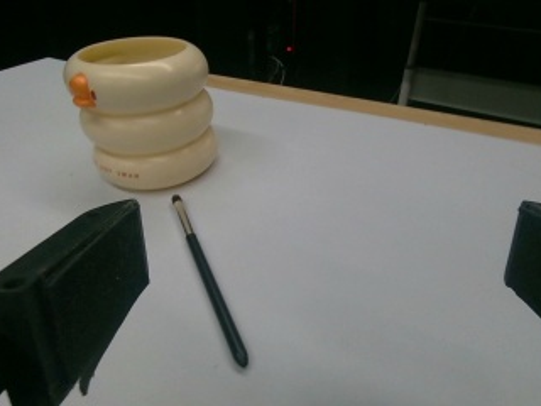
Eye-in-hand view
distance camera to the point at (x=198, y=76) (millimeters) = 272
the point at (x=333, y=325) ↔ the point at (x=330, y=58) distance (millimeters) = 1697
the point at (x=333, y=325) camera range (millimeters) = 194
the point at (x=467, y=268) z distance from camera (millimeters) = 221
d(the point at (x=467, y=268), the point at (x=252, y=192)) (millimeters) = 164
